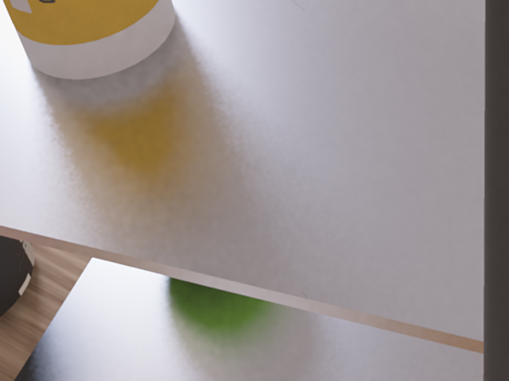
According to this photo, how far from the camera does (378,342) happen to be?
1.394 feet

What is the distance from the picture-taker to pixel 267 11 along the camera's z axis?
1.131ft

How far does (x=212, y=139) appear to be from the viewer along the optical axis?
304 millimetres

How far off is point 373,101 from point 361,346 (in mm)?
154

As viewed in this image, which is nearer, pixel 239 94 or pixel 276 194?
pixel 276 194

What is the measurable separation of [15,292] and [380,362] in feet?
0.587

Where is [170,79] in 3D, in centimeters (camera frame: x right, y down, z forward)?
(-2.8, -3.7, 32.8)

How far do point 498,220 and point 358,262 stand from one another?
73mm

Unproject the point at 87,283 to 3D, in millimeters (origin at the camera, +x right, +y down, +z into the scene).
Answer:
(-81, 45, 475)

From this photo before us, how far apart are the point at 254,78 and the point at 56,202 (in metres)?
0.076

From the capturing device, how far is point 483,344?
0.769 feet

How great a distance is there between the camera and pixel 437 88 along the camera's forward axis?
303 millimetres

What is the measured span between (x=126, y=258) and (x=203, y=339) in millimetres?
170

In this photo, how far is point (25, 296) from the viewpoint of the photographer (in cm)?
48.4

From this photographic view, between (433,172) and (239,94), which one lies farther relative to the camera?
(239,94)

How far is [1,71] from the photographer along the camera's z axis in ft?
1.137

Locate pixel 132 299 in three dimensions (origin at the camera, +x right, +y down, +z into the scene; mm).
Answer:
(-58, 52, 464)

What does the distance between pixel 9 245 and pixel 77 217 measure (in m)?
0.183

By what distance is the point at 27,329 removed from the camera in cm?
46.9

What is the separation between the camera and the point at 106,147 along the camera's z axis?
0.310 meters

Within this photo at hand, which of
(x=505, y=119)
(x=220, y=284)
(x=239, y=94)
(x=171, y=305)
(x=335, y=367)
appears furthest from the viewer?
(x=171, y=305)

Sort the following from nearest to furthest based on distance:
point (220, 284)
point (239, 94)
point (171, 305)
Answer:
point (220, 284)
point (239, 94)
point (171, 305)

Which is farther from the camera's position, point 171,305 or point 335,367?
point 171,305
